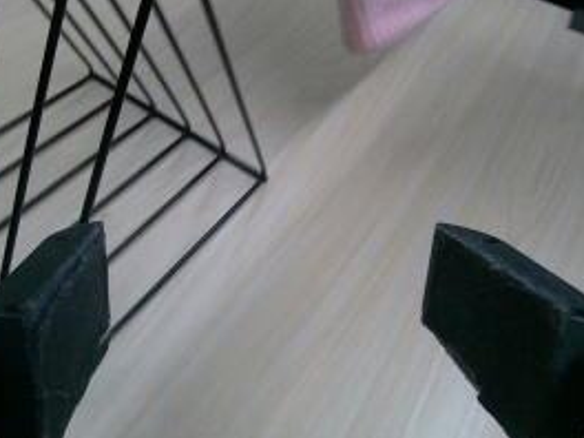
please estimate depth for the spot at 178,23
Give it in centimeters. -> 41.6
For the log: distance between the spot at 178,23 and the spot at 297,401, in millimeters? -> 333
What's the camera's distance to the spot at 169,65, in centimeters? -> 37.9
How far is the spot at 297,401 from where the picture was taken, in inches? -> 9.5
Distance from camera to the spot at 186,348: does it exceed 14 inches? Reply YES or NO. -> NO.
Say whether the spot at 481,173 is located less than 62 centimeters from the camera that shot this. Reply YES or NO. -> YES.
